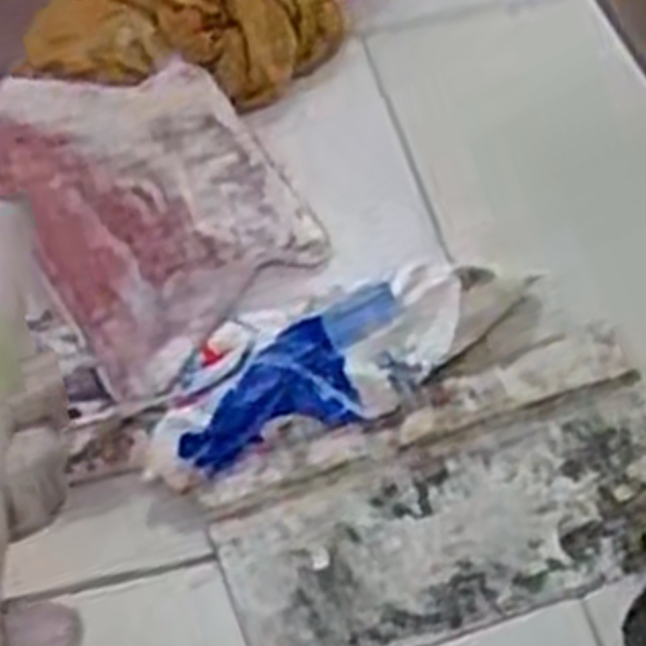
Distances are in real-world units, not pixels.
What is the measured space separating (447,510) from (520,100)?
0.374m

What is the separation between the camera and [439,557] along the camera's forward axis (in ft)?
1.924

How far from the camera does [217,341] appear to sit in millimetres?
621

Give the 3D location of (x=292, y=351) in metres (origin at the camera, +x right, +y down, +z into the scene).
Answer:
(-0.013, 0.012, 0.608)

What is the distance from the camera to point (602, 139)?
2.903ft

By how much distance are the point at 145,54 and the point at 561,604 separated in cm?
35.9

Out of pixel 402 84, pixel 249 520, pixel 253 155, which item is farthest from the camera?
pixel 402 84

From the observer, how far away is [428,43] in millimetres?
887

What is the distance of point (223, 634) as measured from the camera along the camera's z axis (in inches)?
22.35

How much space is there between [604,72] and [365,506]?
392 millimetres

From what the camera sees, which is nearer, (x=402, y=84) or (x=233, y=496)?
(x=233, y=496)

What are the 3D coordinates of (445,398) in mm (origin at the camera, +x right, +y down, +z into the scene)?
(52, 32, 621)

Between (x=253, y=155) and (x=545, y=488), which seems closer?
(x=545, y=488)

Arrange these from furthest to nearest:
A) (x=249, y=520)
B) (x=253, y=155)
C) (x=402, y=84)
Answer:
(x=402, y=84)
(x=253, y=155)
(x=249, y=520)

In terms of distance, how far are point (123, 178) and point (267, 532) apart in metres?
0.205

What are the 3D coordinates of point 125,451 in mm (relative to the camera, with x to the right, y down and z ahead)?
(-82, 53, 606)

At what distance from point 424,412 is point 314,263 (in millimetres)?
102

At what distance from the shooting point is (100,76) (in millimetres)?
743

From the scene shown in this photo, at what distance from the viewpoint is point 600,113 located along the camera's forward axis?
2.908ft

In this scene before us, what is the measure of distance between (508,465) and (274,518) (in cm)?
10.0

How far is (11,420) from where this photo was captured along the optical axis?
38.0cm

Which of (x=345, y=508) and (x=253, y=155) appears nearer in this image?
(x=345, y=508)

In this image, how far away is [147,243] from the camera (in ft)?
2.238
